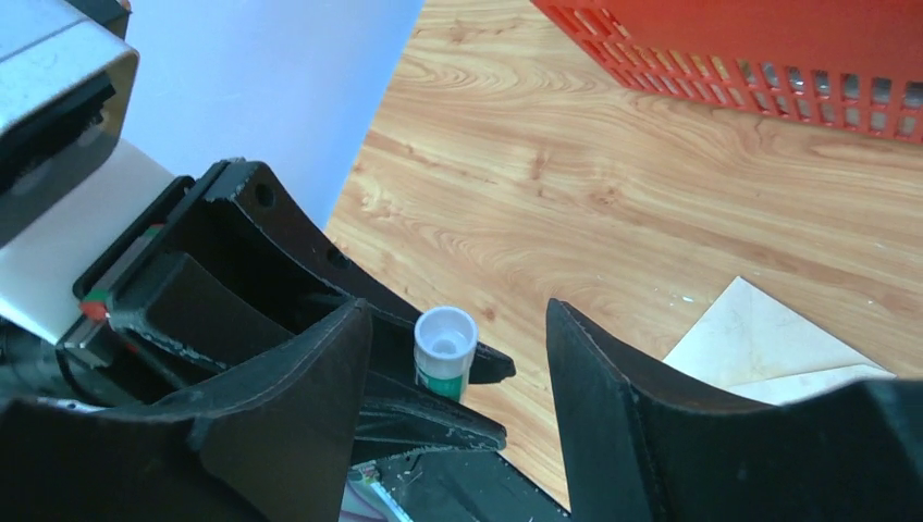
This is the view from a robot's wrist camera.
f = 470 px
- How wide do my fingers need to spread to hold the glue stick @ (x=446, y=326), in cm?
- It measures about 1.8 centimeters.
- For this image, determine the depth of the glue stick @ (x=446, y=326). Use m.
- Depth: 0.147 meters.
